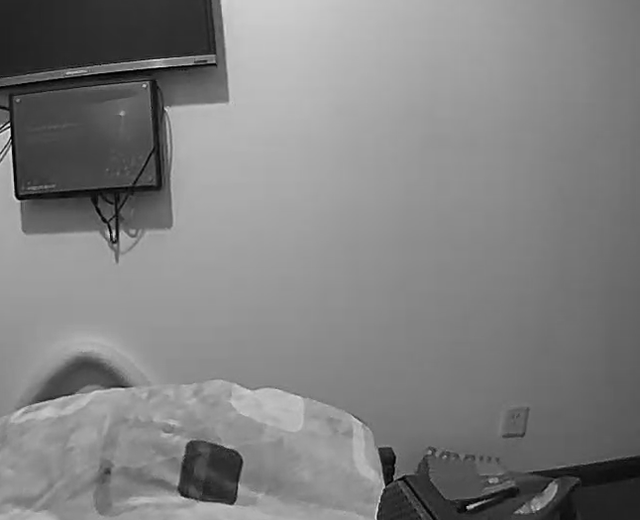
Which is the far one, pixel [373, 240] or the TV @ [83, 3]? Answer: Pixel [373, 240]
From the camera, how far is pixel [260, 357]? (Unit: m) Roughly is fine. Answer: ~1.7 metres
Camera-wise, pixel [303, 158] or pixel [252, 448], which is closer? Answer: Pixel [252, 448]
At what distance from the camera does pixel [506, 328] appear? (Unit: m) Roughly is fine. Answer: ~1.8 metres
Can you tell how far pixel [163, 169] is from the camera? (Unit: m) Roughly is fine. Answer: ~1.5 metres
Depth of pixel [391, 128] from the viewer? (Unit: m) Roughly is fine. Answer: ~1.6 metres
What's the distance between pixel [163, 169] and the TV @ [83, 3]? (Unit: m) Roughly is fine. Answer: ~0.5 metres
